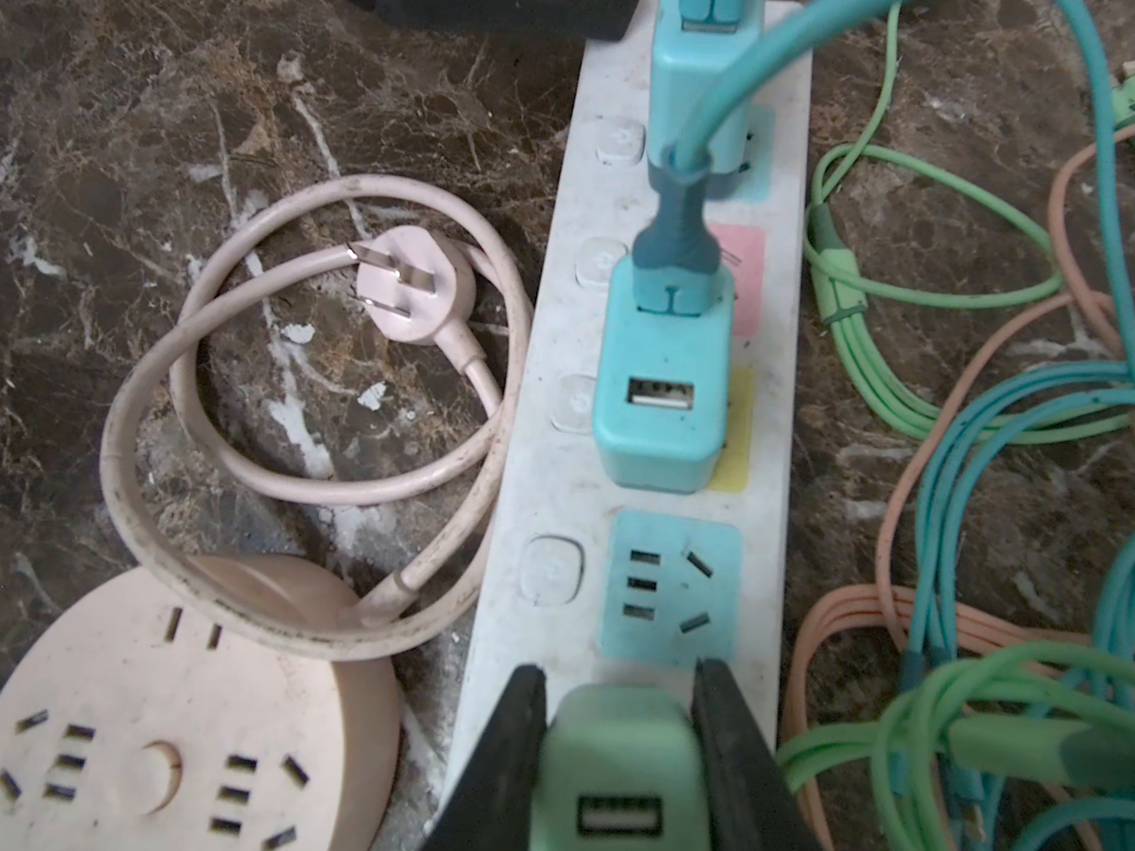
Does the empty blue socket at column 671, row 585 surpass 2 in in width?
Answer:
Nope
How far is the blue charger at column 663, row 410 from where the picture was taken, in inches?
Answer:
3.8 in
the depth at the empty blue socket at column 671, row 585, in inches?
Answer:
5.2 in
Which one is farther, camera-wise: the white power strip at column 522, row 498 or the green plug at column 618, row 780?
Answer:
The white power strip
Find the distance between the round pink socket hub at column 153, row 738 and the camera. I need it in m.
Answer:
0.132 m
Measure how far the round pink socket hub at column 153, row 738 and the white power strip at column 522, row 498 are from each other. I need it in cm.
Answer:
10.8 cm
